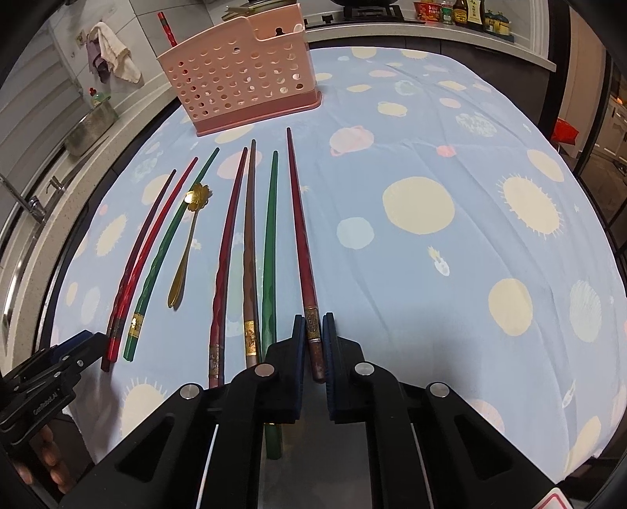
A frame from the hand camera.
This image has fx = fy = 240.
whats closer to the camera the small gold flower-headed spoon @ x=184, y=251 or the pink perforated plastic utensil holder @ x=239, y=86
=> The small gold flower-headed spoon
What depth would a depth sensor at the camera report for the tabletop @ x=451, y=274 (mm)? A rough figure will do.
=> 124 millimetres
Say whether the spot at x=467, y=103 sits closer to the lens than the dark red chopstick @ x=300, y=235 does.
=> No
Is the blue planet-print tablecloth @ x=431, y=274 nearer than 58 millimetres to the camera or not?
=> No
